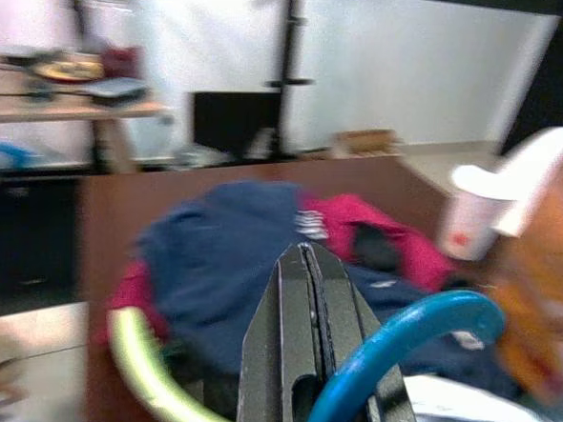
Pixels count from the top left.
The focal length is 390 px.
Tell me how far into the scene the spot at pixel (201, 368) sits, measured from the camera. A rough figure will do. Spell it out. Two hundred ninety-nine millimetres
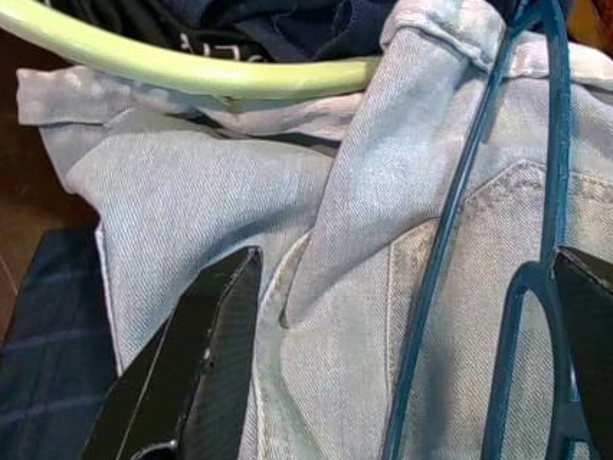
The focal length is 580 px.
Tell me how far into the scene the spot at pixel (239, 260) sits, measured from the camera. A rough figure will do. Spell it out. One hundred three millimetres
